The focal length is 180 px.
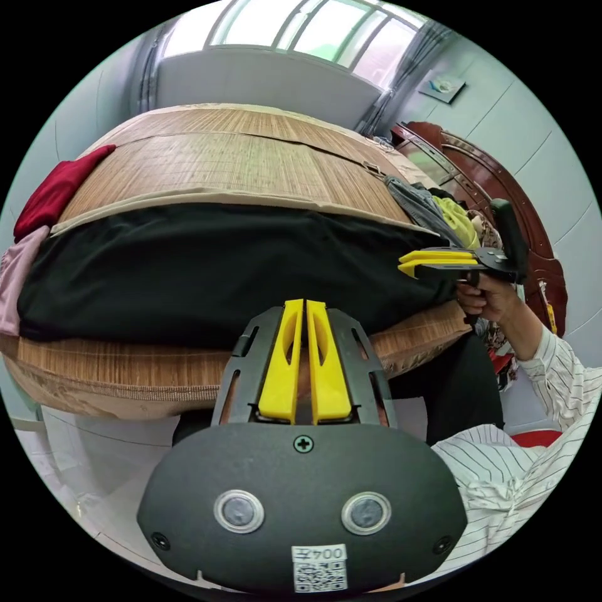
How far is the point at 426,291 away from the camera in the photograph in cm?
32.7

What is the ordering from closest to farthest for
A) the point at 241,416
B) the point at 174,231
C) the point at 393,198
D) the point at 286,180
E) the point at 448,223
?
the point at 241,416 < the point at 174,231 < the point at 286,180 < the point at 448,223 < the point at 393,198

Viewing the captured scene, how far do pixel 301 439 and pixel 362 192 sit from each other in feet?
2.149

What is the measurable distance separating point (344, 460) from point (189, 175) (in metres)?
0.507

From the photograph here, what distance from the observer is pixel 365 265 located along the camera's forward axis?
0.992 ft

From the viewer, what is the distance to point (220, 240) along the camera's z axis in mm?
223

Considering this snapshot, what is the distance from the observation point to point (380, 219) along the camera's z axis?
35.8 cm

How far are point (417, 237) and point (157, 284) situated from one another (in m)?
0.566

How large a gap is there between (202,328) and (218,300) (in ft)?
0.129

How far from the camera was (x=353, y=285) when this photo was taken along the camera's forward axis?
27.5cm

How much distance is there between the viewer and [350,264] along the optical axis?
29.0 cm

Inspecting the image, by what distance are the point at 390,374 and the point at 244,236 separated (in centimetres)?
35.0

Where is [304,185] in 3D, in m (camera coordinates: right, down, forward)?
(0.000, -0.317, 0.401)

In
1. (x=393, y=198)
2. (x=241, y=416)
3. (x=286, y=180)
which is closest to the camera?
(x=241, y=416)

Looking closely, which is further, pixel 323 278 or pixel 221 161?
pixel 221 161

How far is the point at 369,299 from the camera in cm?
27.6

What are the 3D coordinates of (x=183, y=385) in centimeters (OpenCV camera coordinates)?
(-13.4, 8.7, 15.7)

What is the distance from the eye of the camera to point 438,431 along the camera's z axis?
317mm

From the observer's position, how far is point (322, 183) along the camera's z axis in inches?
17.05

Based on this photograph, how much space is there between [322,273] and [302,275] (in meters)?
0.034

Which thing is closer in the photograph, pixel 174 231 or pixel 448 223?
pixel 174 231

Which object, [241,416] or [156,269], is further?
[156,269]

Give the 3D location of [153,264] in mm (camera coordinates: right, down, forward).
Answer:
(-198, -55, 177)
